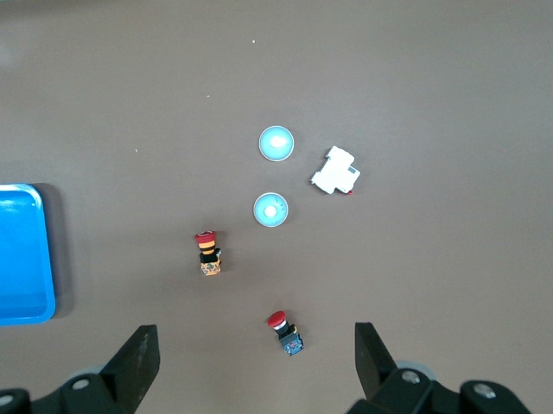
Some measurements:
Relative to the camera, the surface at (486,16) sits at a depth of 59.2 centimetres.
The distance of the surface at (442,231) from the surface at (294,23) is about 47.2 centimetres.
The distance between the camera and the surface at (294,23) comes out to 59.7 centimetres.
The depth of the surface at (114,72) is 60.6 centimetres.
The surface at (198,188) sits 62.6 centimetres from the camera.
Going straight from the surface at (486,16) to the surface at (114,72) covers 67.7 centimetres.
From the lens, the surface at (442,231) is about 63.0 centimetres away.
